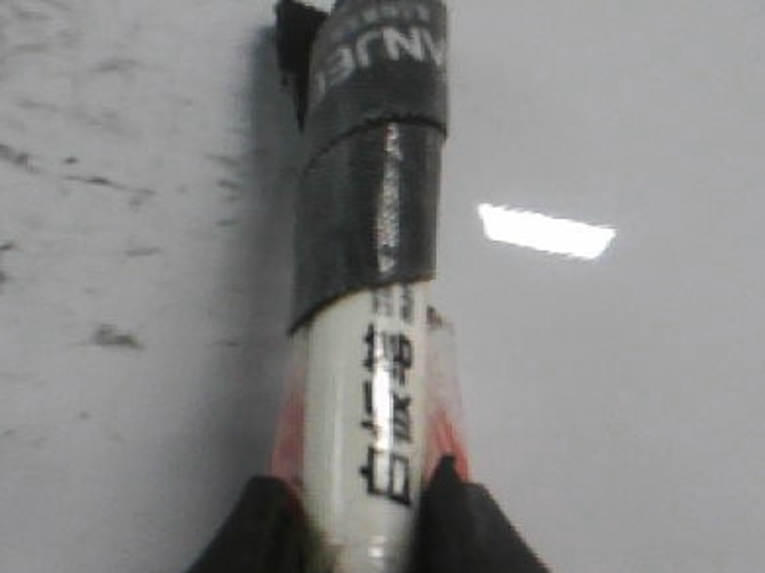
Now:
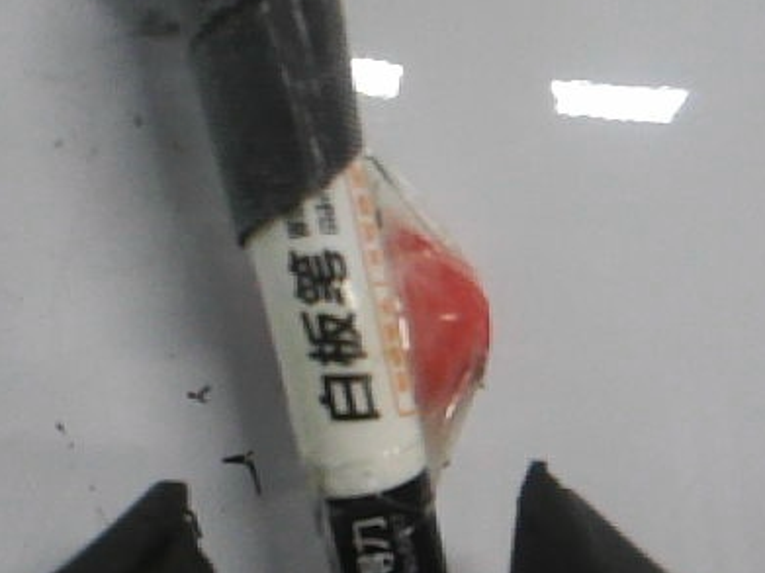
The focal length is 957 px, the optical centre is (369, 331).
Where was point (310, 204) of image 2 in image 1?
moved
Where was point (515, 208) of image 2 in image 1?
hidden
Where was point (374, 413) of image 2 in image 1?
moved
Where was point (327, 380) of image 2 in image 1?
moved
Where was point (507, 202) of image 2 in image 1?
hidden
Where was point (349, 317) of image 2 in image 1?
moved
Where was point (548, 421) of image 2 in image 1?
out of view
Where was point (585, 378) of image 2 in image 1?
out of view
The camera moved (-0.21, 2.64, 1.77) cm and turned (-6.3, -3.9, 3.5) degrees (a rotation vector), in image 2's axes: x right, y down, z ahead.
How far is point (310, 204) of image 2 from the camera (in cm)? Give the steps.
Match in image 1: it moved, so can't triangulate
Depth by eye ~ 10.6 cm
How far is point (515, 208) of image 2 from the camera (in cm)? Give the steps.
Match in image 1: hidden, so can't triangulate
Depth by eye ~ 13.3 cm
